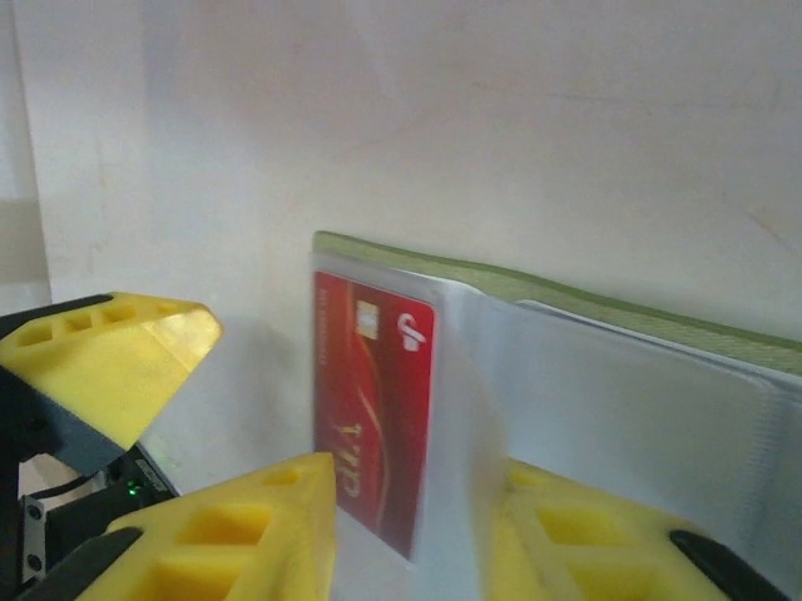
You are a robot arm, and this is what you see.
jaw tips to the red card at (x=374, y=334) forward along the gripper's axis: 6 centimetres.
